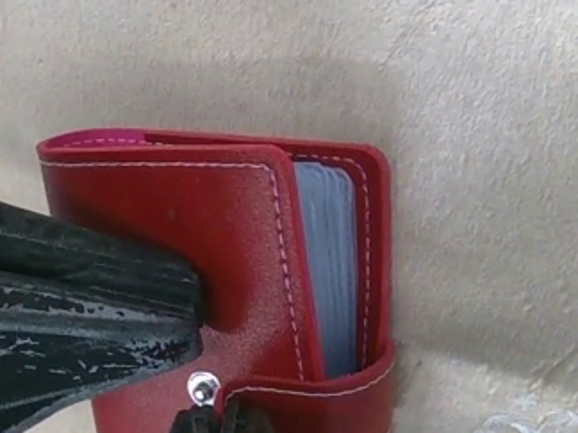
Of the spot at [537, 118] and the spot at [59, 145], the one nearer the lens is the spot at [537, 118].
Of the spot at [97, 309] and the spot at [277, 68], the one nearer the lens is the spot at [97, 309].
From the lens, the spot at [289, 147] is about 15.5 centimeters away.
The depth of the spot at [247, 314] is 14.8 centimeters.
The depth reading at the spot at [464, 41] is 13.9 centimeters.
